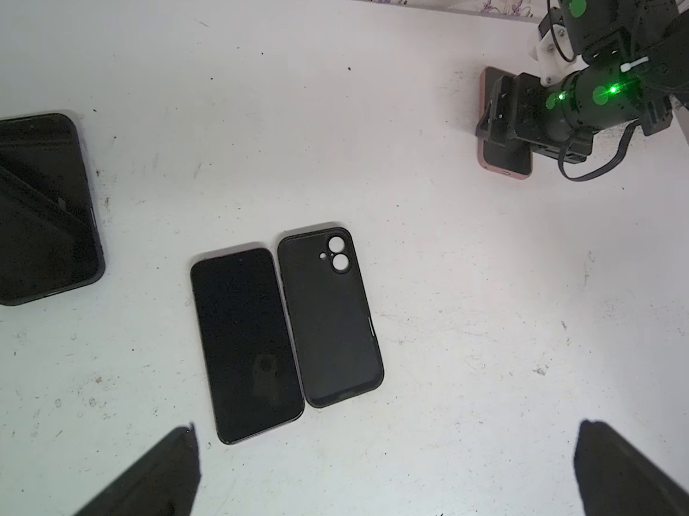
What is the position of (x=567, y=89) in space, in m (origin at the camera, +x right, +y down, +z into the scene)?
(0.215, -0.152, 0.341)

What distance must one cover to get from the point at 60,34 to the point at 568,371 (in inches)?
24.48

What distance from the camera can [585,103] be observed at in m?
0.32

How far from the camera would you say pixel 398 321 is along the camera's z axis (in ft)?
1.30

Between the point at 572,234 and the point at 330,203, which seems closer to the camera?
the point at 330,203

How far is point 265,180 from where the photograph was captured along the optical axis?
1.333 ft

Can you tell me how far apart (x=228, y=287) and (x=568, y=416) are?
1.218 feet

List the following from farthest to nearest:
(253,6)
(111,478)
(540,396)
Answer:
1. (253,6)
2. (540,396)
3. (111,478)

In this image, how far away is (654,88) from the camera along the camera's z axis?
0.855ft

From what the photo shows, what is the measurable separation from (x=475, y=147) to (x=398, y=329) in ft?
0.79

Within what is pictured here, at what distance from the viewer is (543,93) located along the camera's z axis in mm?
378

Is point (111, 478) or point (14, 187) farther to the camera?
point (14, 187)

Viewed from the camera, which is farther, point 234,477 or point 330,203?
point 330,203

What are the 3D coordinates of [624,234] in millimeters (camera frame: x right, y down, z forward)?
(381, -29, 486)

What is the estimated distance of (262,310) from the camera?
0.36 meters

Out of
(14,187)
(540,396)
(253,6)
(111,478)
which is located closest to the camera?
(111,478)

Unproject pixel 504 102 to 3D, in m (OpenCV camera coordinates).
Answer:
(0.177, -0.162, 0.402)

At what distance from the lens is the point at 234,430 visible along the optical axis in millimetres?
340

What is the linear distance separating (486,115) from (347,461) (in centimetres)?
38.9

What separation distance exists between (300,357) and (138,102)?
0.28 m

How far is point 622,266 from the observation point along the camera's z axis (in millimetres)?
471

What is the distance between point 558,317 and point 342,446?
276 mm

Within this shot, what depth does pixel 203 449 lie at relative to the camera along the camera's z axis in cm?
33.9
